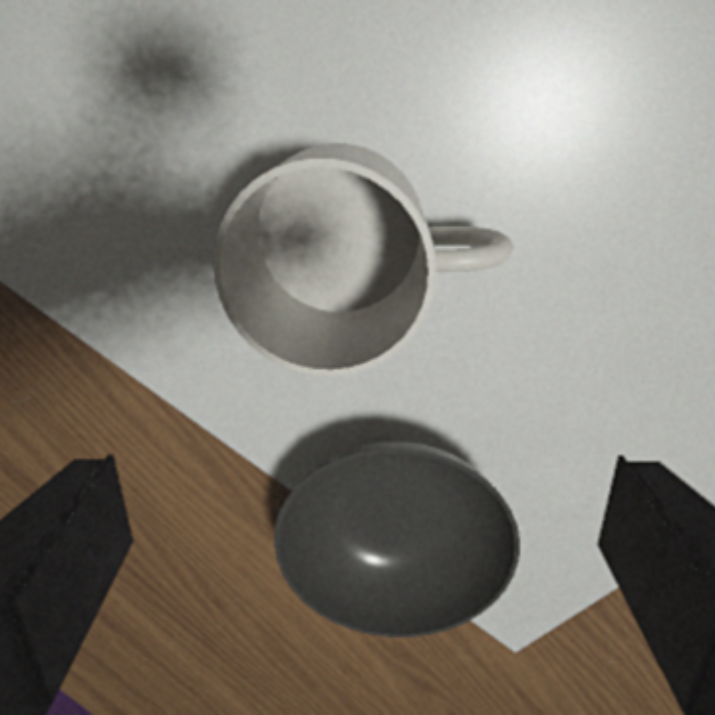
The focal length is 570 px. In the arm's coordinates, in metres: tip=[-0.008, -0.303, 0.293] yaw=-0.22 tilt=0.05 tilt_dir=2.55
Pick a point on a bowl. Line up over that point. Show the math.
Bowl: at (398, 541)
Spot straight below the gripper: (380, 220)
Gap right in the picture: about 0.014 m
Gap up in the picture: about -0.216 m
Picture right, in the arm's axes = (cos(yaw), sin(yaw)) = (cos(-0.22), sin(-0.22)) = (0.976, -0.218)
Picture up, in the arm's axes = (-sin(yaw), cos(yaw)) = (0.218, 0.976)
Move = gap right * picture right + gap up * picture up = 0.014 * (0.976, -0.218) + (-0.216) * (0.218, 0.976) = (-0.033, -0.214) m
Goal = tip + move = (-0.008, -0.303) + (-0.033, -0.214) = (-0.041, -0.517) m
Length of the move = sqrt((-0.033)^2 + (-0.214)^2) = 0.217 m
Lined up to begin with (within 0.02 m)? 0.217 >= 0.02, so no
